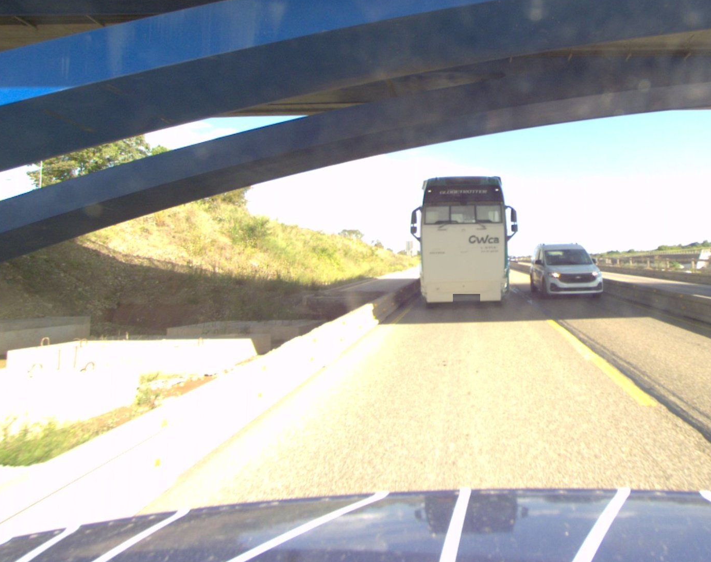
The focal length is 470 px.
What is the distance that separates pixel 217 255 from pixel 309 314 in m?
10.3

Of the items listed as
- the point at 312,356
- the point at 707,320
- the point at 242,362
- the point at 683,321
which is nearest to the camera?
the point at 312,356

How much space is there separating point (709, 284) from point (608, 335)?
17151 millimetres

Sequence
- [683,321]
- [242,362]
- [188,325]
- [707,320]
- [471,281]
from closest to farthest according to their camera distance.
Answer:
[707,320]
[683,321]
[242,362]
[471,281]
[188,325]

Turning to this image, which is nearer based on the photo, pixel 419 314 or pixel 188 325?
pixel 419 314

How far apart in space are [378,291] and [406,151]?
362 inches

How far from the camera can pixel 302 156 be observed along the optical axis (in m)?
13.0

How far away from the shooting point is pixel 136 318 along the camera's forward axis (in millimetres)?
19704

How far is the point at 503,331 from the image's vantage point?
9.49 meters

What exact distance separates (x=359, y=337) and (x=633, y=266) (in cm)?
3192

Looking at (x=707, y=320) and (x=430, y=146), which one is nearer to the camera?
(x=707, y=320)

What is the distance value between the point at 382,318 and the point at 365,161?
17.5 feet

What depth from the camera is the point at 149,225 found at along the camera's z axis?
27.5 metres

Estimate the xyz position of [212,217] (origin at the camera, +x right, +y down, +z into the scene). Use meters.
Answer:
(-7.93, -3.81, 30.34)

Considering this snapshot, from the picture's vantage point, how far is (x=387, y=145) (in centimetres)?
1308

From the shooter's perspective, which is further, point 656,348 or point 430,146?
point 430,146

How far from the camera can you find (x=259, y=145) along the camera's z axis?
42.5 feet

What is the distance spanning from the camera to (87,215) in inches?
572

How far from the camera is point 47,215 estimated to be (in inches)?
563

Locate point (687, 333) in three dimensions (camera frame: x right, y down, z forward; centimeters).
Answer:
(630, 105, 779)

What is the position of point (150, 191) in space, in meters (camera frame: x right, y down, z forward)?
(-5.04, -2.37, 13.69)

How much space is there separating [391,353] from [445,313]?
17.0ft

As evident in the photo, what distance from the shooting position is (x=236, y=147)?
13138 millimetres
